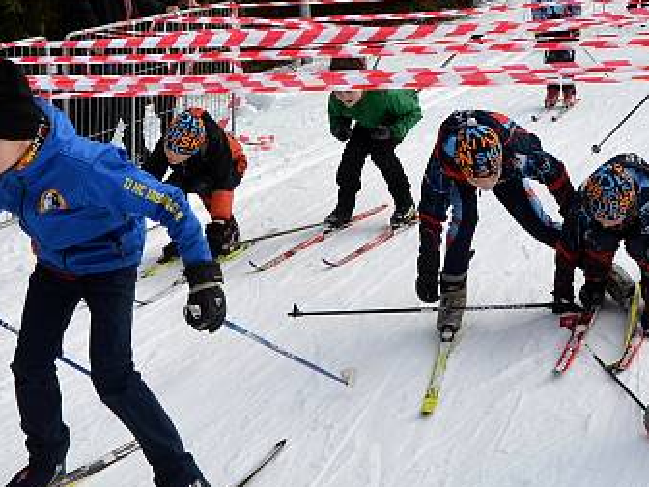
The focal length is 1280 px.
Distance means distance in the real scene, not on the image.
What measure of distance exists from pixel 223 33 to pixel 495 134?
12.1ft

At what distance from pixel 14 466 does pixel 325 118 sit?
6.75 meters

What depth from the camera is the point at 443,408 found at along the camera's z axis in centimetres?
572

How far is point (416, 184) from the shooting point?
377 inches

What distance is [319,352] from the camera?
6509 millimetres

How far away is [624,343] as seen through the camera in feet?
20.0

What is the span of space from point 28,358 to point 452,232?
247cm

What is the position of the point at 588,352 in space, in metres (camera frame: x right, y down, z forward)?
(1.28, 0.53, 6.10)

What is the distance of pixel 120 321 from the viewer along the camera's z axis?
14.9ft

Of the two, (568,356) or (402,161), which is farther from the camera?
(402,161)

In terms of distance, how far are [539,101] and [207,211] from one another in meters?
4.92

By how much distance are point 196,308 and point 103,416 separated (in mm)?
1749

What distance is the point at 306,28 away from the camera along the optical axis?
10905 millimetres

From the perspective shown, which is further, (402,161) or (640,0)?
(640,0)

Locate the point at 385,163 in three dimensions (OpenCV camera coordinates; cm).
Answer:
(40, -52, 828)

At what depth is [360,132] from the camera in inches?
323

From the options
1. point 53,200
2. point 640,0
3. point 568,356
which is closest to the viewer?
point 53,200

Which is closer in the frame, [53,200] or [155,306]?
[53,200]

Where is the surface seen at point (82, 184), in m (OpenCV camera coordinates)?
(-0.81, -0.20, 4.41)

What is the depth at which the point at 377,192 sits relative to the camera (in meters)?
9.37

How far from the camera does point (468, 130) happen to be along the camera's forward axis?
6.00 metres

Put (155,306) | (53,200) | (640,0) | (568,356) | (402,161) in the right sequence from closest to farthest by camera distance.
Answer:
(53,200), (568,356), (155,306), (402,161), (640,0)

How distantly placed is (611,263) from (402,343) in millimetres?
1139
